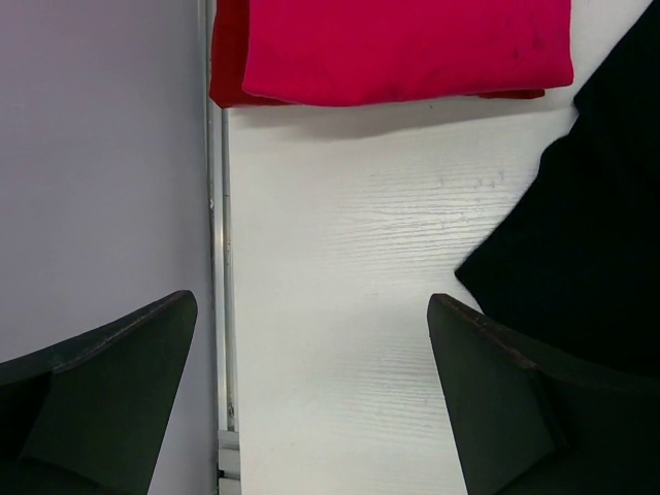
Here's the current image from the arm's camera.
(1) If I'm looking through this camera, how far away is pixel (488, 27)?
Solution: around 26cm
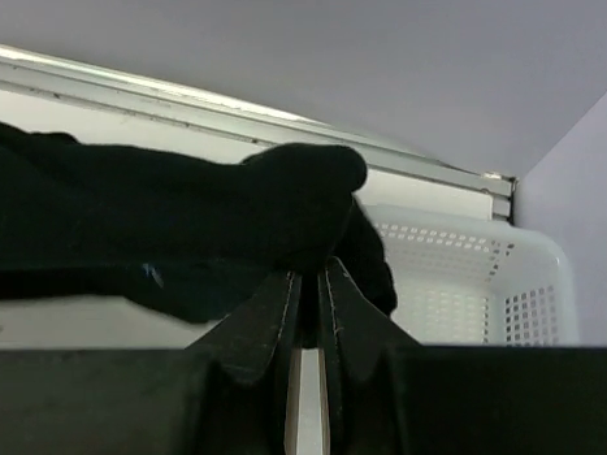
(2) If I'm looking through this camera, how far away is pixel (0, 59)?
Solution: around 70cm
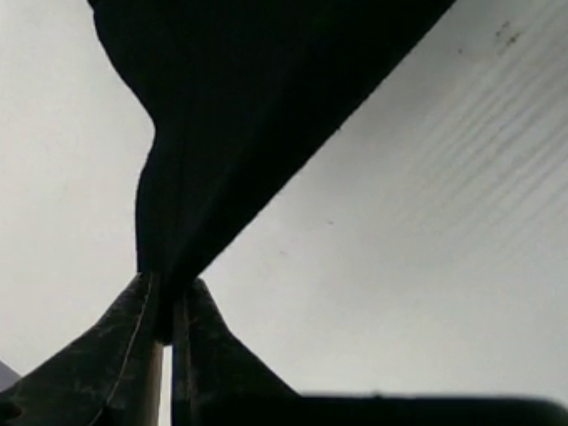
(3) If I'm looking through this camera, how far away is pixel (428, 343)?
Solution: around 25cm
